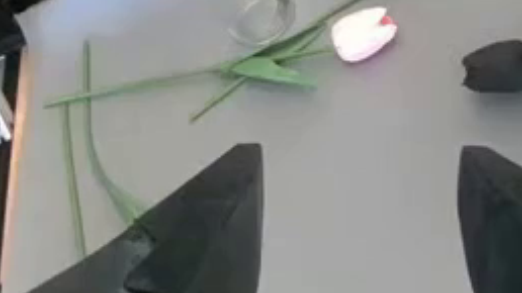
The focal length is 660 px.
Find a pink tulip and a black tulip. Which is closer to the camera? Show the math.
Pink tulip: at (363, 33), depth ≈ 47.5 cm
Black tulip: at (500, 69), depth ≈ 41.4 cm
Comparison: 41.4 < 47.5
Answer: black tulip
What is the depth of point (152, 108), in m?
0.546
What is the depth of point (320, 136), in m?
0.469
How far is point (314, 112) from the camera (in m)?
0.481
